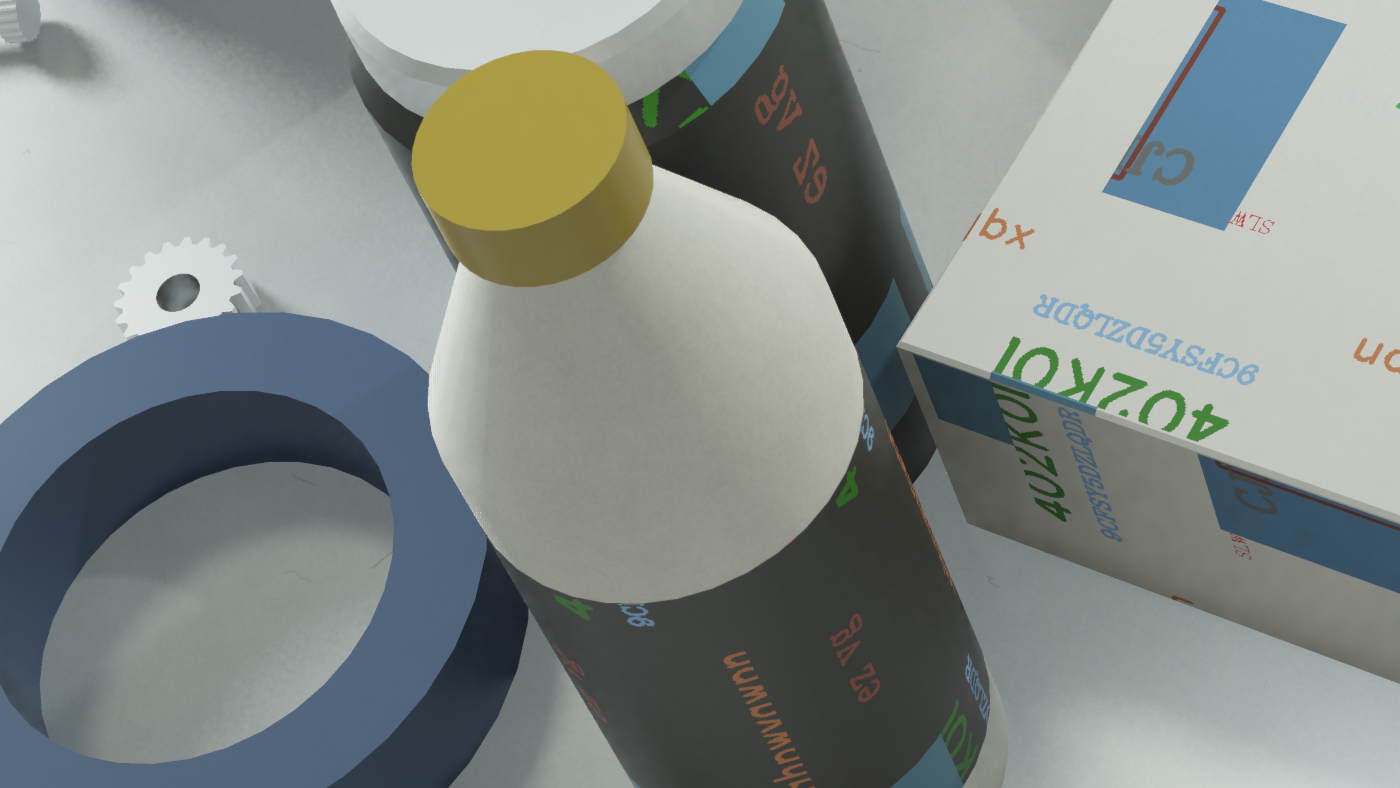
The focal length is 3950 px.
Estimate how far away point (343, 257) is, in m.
0.753
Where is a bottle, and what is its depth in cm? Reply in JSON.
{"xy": [685, 458], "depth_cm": 54.5}
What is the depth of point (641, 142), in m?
0.529
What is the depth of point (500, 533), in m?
0.564
